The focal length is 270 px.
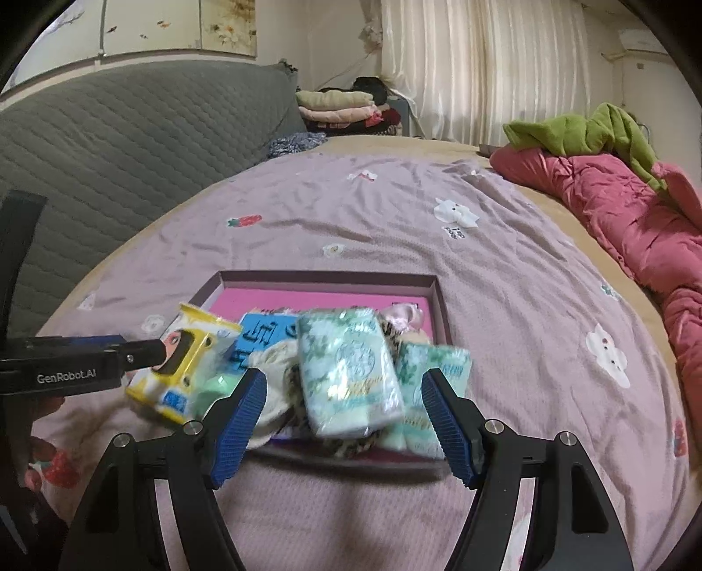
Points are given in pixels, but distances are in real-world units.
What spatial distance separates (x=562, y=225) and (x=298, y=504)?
29.32 inches

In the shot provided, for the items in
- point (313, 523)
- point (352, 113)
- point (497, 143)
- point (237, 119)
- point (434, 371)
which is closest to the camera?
point (434, 371)

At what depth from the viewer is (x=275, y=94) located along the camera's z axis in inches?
44.99

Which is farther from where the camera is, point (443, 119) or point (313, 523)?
point (443, 119)

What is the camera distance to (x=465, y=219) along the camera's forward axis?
1.523ft

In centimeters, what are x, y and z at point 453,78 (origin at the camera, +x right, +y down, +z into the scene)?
(98.1, -203.8, 171.3)

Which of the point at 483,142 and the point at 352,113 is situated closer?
the point at 352,113

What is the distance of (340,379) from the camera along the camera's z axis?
15.1cm

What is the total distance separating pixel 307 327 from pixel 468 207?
49.6cm

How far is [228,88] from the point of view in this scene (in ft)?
2.672

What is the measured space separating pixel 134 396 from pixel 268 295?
0.215 meters

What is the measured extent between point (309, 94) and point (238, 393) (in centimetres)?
193.3

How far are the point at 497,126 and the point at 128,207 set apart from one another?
9.264 ft

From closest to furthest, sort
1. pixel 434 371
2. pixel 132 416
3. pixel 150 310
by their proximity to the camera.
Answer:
1. pixel 434 371
2. pixel 132 416
3. pixel 150 310

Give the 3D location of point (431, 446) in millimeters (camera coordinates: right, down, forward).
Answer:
(56, 94, 152)

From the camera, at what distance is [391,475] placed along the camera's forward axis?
167mm

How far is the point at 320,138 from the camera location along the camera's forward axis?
1.313m

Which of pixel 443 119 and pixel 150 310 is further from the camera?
pixel 443 119

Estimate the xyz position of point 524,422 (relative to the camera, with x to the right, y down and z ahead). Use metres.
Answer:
(0.158, 0.108, 0.186)

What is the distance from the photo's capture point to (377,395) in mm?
148

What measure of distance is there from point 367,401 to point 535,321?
0.250 meters

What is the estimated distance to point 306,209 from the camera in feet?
1.726

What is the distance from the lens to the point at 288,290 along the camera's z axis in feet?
1.156
